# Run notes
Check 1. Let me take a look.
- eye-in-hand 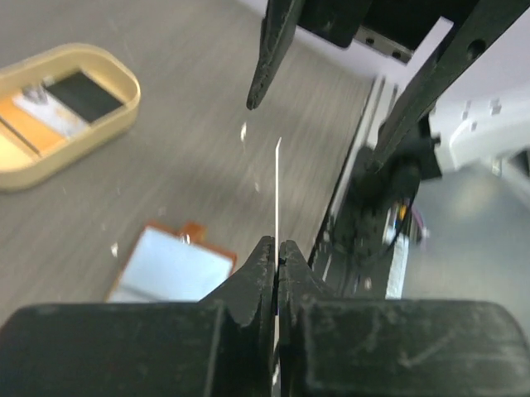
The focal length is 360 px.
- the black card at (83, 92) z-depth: 0.416 m.
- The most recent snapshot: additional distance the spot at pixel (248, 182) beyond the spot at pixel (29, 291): 0.140 m.
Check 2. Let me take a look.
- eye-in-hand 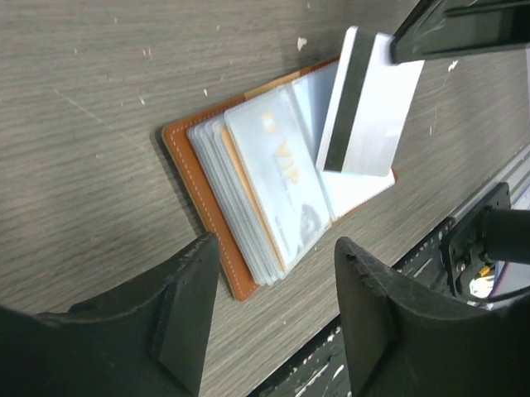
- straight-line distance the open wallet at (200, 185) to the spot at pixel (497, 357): 0.150 m.
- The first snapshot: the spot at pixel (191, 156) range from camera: 0.447 m.
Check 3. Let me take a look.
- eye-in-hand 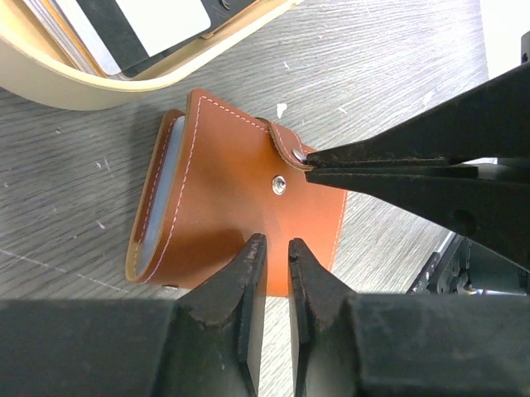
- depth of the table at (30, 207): 0.119 m.
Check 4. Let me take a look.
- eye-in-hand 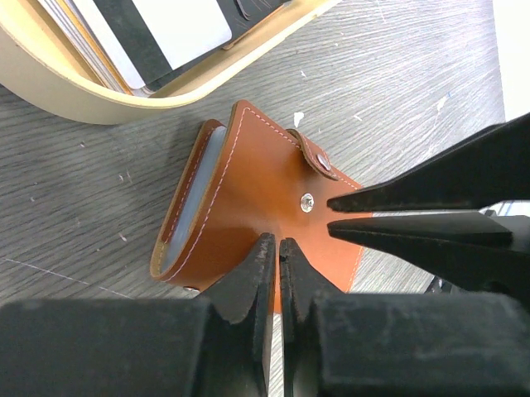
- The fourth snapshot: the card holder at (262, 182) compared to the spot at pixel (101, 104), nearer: The spot at pixel (101, 104).
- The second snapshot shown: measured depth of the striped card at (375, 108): 0.219 m.
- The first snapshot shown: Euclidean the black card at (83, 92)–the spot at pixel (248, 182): 0.215 m.
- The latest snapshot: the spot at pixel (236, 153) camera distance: 0.137 m.
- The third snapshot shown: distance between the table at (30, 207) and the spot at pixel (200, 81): 0.087 m.
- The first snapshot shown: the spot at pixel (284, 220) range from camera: 0.451 m.
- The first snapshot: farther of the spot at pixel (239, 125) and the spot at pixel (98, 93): The spot at pixel (239, 125).
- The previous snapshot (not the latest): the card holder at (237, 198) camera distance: 0.143 m.
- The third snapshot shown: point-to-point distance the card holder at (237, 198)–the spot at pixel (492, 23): 0.600 m.
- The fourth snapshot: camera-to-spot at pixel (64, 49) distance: 0.117 m.
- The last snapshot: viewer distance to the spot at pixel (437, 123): 0.351 m.
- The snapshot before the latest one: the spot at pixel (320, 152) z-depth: 0.148 m.
